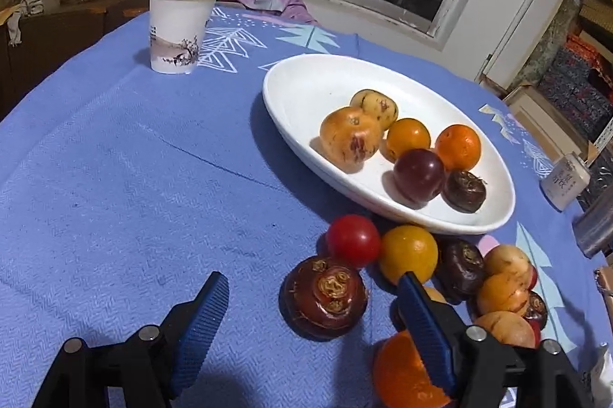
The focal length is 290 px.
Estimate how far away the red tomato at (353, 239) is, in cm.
16.1
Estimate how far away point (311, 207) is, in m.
0.185
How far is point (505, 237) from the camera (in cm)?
23.5
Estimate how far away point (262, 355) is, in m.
0.116
